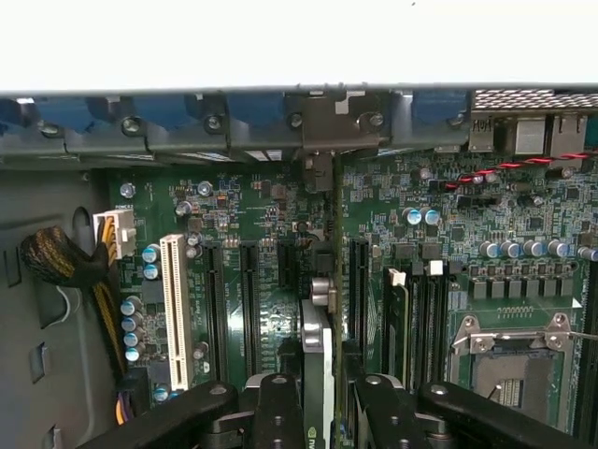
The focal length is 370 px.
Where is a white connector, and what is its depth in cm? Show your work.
Location: (123, 217)
Endpoints: (112, 211), (119, 259)
Size in the image = √((119 − 112)² + (259 − 211)²) = 49 px
Real size ≈ 2.4 cm
Depth = focal length × real size ÷ size in the image = 370 × 2.4 ÷ 49 = 18.1 cm
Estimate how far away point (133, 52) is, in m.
0.049
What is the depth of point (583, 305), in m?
0.221
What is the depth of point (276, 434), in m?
0.078
